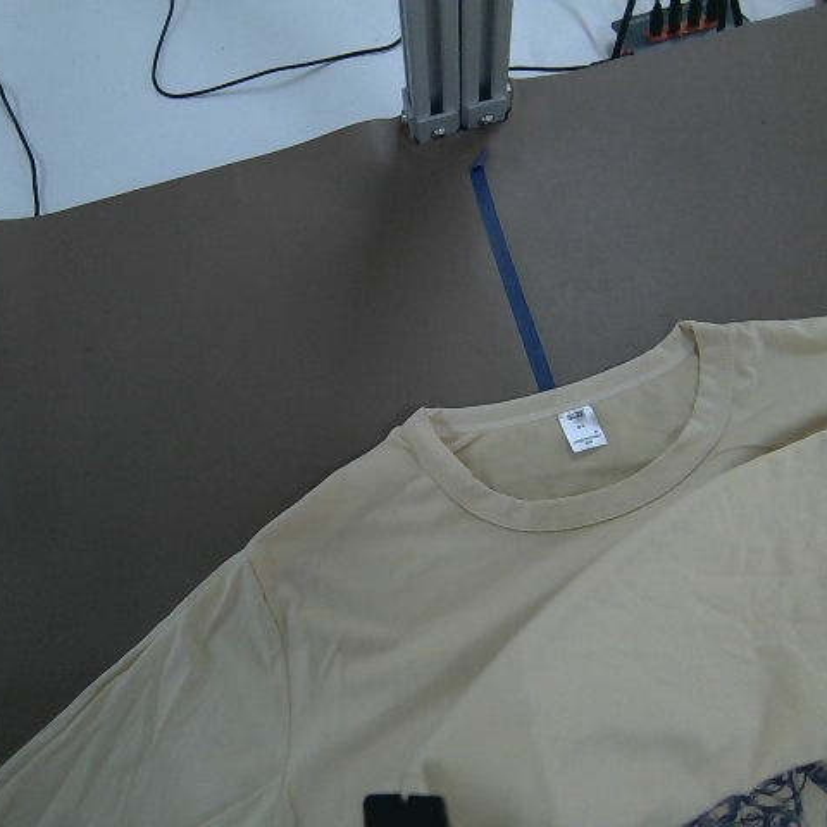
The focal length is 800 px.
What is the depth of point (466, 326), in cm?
49.4
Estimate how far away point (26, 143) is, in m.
0.733
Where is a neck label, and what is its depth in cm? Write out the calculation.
Position in the image: (581, 426)
Endpoints: (574, 409), (590, 449)
Size in pixels = √((590 − 574)² + (449 − 409)²) = 43 px
True size ≈ 2.5 cm
Depth = focal length × true size ÷ size in pixels = 800 × 2.5 ÷ 43 = 46.5 cm
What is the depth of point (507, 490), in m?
0.454
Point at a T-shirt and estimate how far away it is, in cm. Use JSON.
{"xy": [519, 628], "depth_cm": 42.6}
